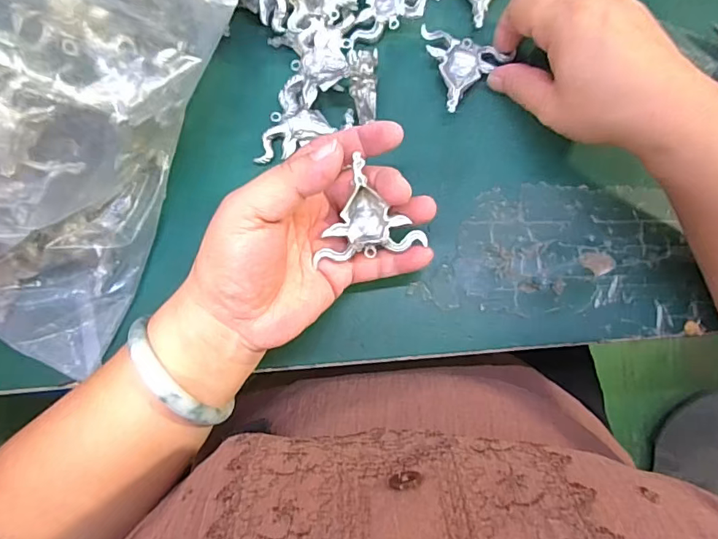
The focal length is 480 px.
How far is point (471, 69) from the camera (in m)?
0.301
